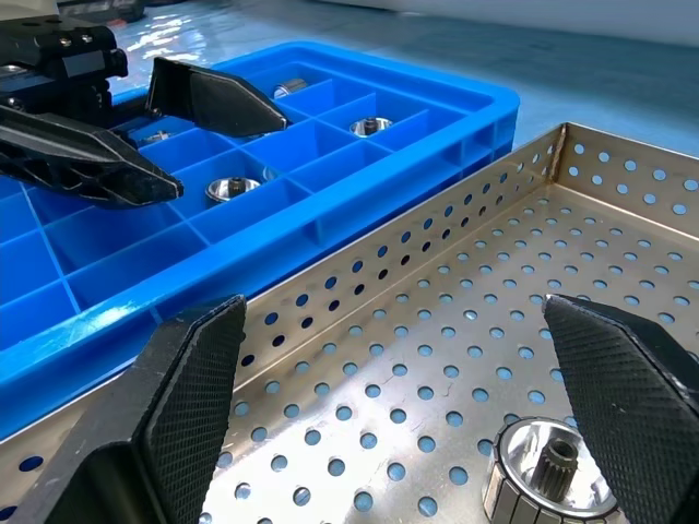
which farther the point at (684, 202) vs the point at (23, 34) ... point at (684, 202)
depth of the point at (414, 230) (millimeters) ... 209
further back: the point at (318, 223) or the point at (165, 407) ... point at (318, 223)
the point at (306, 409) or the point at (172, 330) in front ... point at (172, 330)
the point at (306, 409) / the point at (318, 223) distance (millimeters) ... 75
